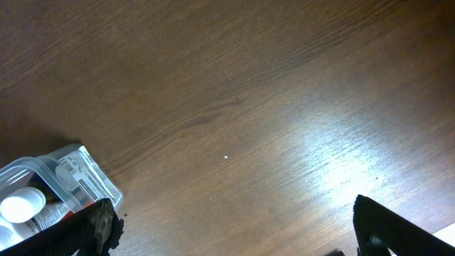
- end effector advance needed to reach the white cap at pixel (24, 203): 0.10 m.
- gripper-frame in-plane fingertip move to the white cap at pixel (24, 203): 0.20 m left, 0.09 m down.
